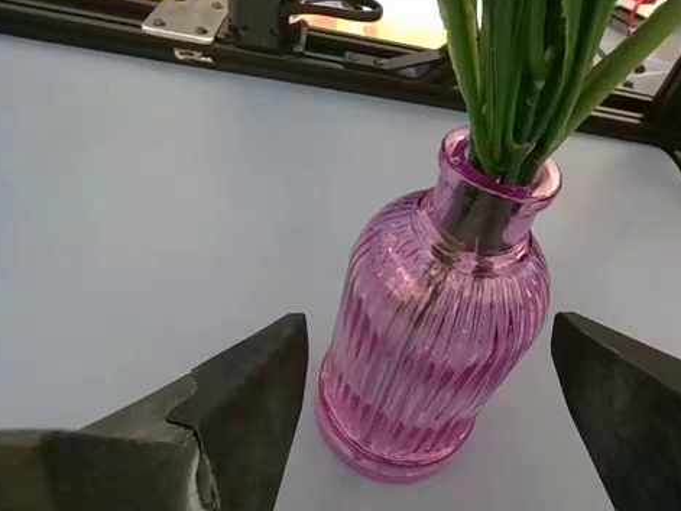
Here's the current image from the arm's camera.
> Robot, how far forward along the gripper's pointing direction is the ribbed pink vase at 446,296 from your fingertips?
1.1 cm.
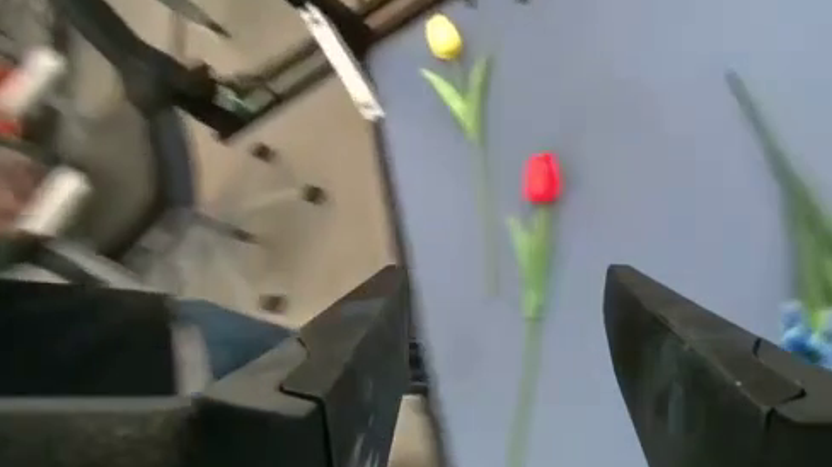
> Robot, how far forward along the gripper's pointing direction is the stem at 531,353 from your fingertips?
31.6 cm.
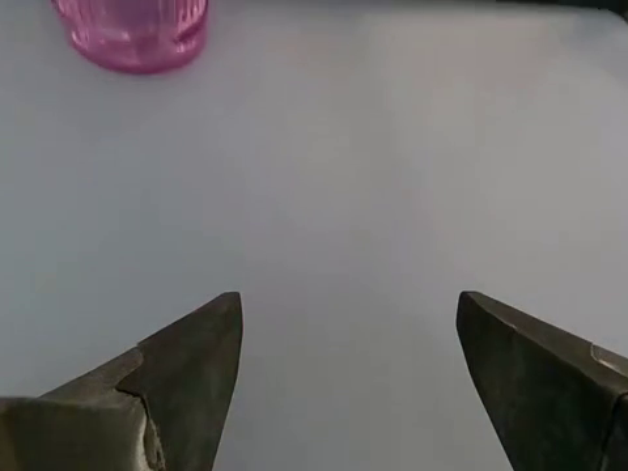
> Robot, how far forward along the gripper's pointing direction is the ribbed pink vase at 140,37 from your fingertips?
10.2 cm.
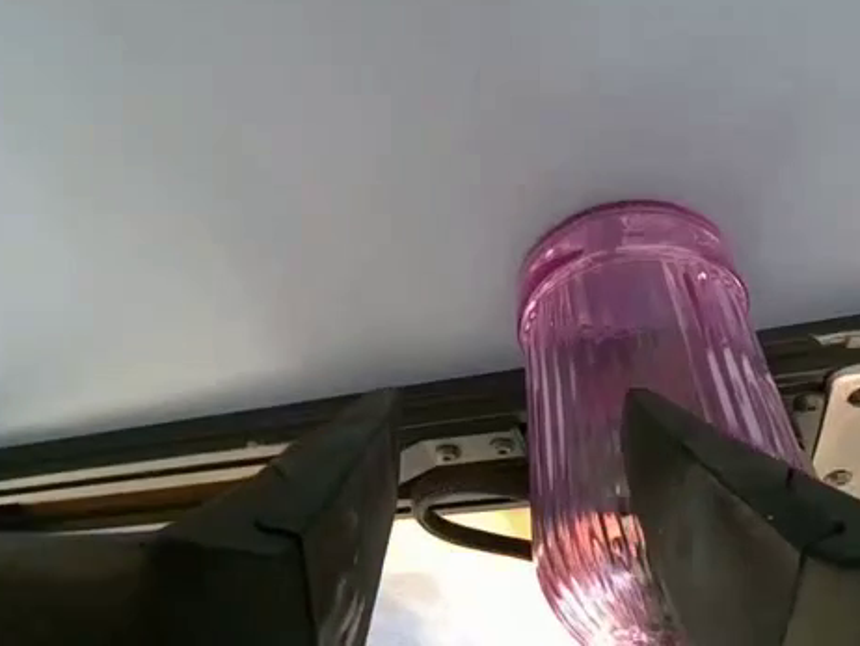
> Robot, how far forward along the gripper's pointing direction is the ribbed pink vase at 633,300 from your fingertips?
4.5 cm.
